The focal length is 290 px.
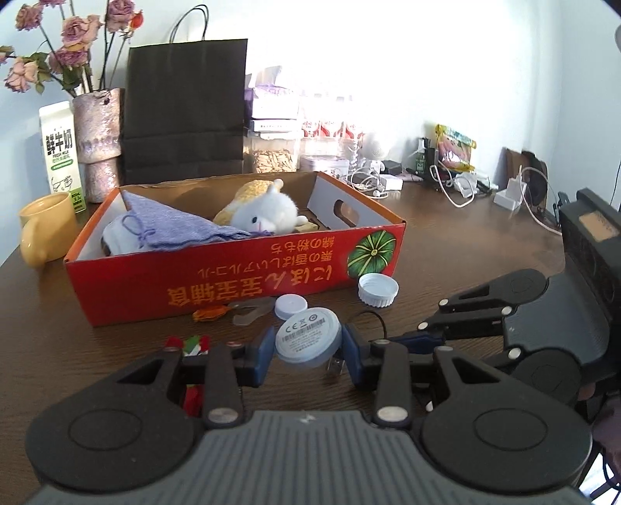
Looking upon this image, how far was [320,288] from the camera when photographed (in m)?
0.288

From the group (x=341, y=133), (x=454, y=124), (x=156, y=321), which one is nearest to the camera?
(x=156, y=321)

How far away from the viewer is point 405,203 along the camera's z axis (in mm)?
595

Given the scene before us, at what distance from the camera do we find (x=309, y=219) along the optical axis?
45.8 cm

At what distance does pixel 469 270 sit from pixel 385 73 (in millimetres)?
626

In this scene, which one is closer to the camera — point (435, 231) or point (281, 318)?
point (281, 318)

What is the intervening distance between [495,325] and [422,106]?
83.5 centimetres

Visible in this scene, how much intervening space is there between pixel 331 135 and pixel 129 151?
1.560 ft

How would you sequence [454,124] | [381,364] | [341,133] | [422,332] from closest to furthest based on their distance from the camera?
1. [381,364]
2. [422,332]
3. [341,133]
4. [454,124]

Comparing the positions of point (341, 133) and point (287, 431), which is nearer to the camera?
point (287, 431)

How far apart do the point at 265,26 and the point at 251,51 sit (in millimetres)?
76

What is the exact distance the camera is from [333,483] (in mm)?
39

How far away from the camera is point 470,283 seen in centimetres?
33.3

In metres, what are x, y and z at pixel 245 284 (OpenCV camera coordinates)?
(-0.055, 0.022, 0.250)

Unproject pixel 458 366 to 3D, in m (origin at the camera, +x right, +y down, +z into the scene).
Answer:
(0.049, 0.035, 0.081)

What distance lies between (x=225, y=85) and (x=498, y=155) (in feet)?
3.586

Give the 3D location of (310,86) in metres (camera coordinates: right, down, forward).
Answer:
(0.004, -0.436, 0.638)

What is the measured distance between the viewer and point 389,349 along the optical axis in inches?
3.75

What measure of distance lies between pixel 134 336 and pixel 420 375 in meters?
0.228

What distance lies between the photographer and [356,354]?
0.104 metres

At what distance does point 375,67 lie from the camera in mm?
662

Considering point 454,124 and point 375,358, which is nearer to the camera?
point 375,358

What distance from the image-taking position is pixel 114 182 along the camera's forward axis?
0.503m
